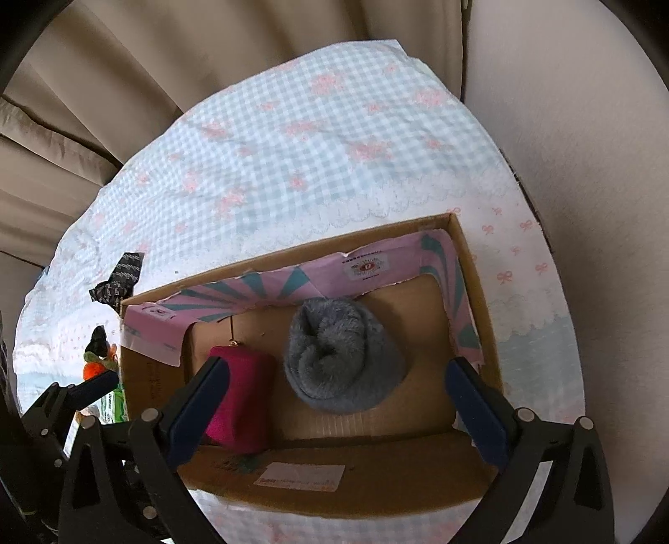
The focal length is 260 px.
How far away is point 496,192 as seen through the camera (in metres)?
0.224

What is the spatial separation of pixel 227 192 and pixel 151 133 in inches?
18.74

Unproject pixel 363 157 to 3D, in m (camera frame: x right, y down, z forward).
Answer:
(0.032, -0.144, 0.270)

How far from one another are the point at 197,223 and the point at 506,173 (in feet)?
1.322

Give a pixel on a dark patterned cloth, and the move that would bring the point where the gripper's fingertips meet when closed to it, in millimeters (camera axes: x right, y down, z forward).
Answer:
(119,280), offset (-379, -41, 199)

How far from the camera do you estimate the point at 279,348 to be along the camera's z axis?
236 mm

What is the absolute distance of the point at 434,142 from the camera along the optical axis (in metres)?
0.254

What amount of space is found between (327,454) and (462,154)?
0.337m

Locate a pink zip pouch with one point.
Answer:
[240, 393]

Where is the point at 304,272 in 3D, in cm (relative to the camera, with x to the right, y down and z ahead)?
(-2.1, -0.7, 16.9)

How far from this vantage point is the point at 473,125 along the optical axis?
0.247 meters

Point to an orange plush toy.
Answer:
(94, 368)

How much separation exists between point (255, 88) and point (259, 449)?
51.5cm

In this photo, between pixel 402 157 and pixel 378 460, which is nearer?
pixel 378 460

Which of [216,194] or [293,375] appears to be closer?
[293,375]

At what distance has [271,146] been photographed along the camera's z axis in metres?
0.311

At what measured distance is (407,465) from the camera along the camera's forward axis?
0.467ft

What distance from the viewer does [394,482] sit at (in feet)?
0.404

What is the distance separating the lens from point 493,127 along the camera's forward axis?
39.6cm

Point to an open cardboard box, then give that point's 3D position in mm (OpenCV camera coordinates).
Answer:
[334,481], at (-1, 135, 137)

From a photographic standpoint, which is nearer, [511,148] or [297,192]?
[297,192]
